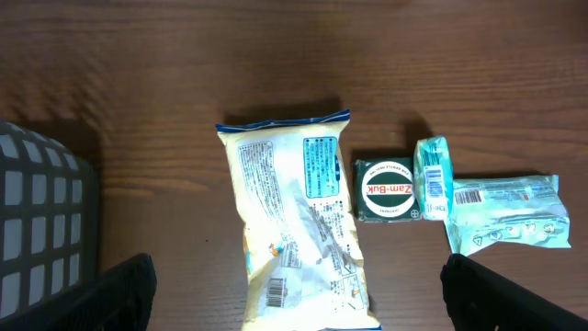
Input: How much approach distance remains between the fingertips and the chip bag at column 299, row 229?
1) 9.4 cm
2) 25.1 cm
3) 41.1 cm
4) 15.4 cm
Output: 4
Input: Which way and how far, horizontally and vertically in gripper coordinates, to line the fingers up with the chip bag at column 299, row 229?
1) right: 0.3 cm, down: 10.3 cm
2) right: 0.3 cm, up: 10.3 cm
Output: 1
